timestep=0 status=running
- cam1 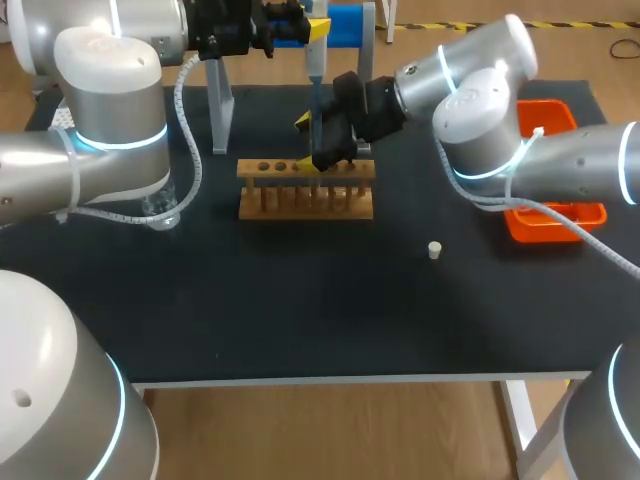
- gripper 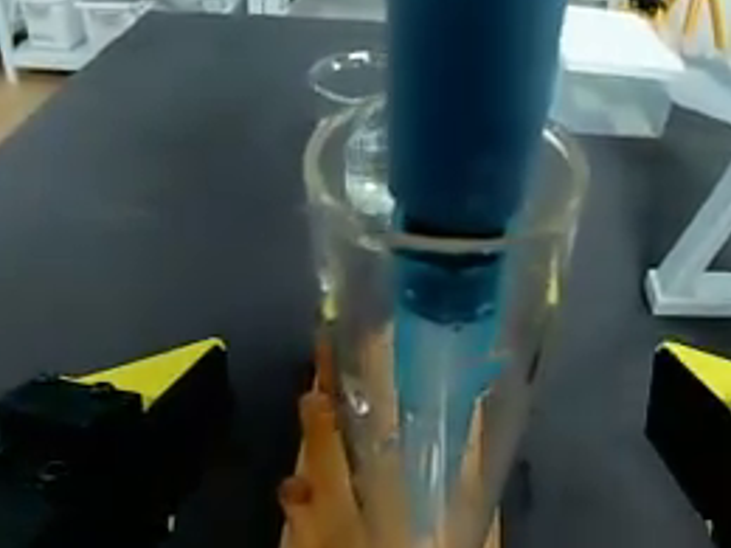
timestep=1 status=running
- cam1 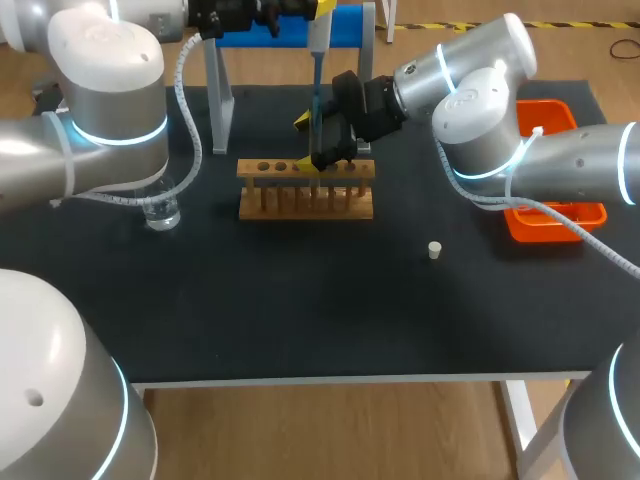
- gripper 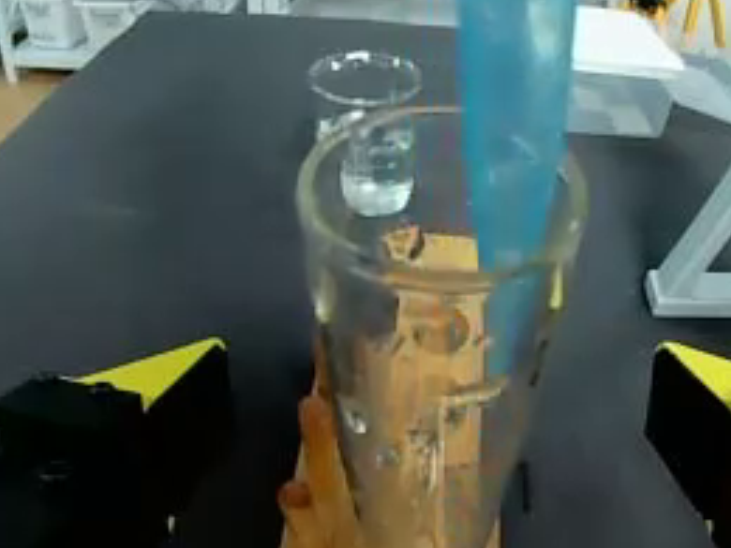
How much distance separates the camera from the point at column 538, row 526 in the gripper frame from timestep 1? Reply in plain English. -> The camera sees the point at column 538, row 526 in the gripper frame from timestep 1 at a depth of 8.7 inches.
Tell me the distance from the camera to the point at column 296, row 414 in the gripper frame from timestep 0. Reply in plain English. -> Relative to the camera, the point at column 296, row 414 in the gripper frame from timestep 0 sits at a depth of 10.4 inches.
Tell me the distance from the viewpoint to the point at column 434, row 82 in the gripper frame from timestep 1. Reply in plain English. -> The point at column 434, row 82 in the gripper frame from timestep 1 has a depth from the camera of 19.4 inches.
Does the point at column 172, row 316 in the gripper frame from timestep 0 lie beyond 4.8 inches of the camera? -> yes
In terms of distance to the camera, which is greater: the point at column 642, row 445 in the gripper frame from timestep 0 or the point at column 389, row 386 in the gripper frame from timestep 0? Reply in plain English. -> Between the point at column 642, row 445 in the gripper frame from timestep 0 and the point at column 389, row 386 in the gripper frame from timestep 0, the object deeper in the scene is the point at column 642, row 445 in the gripper frame from timestep 0.
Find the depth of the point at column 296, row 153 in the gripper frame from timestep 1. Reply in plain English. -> The scene depth at the point at column 296, row 153 in the gripper frame from timestep 1 is 16.3 inches.
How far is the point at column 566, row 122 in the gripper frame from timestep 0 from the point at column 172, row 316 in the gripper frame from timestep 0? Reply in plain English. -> The distance of the point at column 566, row 122 in the gripper frame from timestep 0 from the point at column 172, row 316 in the gripper frame from timestep 0 is about 12.6 inches.
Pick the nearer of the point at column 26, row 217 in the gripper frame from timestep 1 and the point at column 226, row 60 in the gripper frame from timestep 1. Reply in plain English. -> Checking the point at column 26, row 217 in the gripper frame from timestep 1 against the point at column 226, row 60 in the gripper frame from timestep 1, the one with less depth is the point at column 26, row 217 in the gripper frame from timestep 1.
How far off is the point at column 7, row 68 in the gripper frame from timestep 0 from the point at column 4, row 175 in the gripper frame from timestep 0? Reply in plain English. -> The distance from the point at column 4, row 175 in the gripper frame from timestep 0 to the point at column 7, row 68 in the gripper frame from timestep 0 is 87.2 inches.
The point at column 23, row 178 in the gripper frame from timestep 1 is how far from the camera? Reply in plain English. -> The point at column 23, row 178 in the gripper frame from timestep 1 is at a depth of 15.0 inches.
